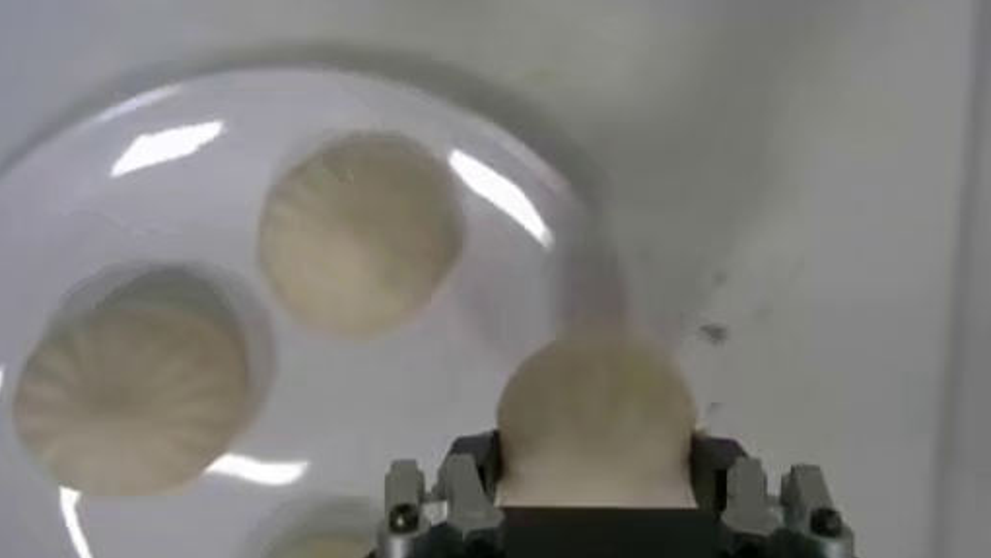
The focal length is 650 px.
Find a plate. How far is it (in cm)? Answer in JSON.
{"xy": [168, 150], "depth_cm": 26.4}
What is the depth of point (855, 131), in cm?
35.4
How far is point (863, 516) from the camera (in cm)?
35.4
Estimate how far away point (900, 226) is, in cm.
36.0
